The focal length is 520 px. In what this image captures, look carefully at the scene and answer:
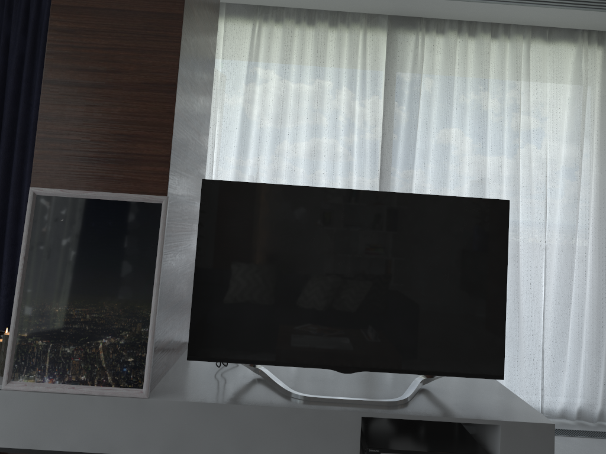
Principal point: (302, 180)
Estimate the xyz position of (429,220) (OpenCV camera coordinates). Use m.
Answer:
(0.50, 0.16, 2.08)

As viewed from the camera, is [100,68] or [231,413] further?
[100,68]

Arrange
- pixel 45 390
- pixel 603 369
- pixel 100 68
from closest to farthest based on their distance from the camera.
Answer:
pixel 45 390
pixel 100 68
pixel 603 369

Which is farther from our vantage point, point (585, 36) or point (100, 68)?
point (585, 36)

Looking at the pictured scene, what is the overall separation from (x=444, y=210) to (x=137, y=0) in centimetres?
144

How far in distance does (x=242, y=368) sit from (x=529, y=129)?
2415mm

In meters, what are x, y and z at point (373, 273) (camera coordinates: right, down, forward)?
(0.28, 0.37, 2.05)

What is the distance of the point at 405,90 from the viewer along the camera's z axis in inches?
139

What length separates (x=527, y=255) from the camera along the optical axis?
3.41 metres

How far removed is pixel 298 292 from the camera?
2.04m

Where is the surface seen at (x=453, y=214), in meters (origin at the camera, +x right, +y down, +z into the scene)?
(0.60, 0.14, 2.08)

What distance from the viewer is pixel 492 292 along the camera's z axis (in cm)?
206

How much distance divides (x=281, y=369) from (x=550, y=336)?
203 centimetres

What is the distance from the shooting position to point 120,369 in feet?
5.97

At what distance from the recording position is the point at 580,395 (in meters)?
3.37

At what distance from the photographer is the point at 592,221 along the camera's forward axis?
3480 millimetres

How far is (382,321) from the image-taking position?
2.04m

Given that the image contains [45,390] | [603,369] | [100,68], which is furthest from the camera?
[603,369]

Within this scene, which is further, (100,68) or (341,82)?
(341,82)

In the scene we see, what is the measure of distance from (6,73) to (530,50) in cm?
347

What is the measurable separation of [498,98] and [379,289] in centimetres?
202

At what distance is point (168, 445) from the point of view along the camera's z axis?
1784mm

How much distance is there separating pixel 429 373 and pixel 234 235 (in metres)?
0.93
